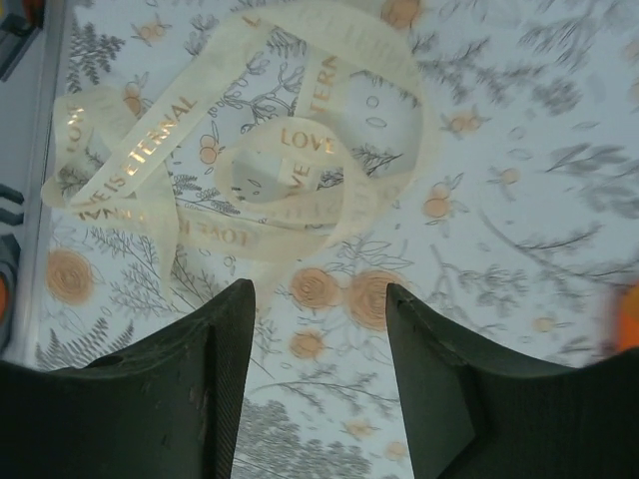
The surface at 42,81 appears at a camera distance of 10.6 inches.
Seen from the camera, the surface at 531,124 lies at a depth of 8.2 inches.
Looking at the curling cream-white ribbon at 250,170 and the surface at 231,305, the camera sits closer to the surface at 231,305.
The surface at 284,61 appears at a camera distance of 8.8 inches.
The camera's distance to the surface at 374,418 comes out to 10.1 inches.
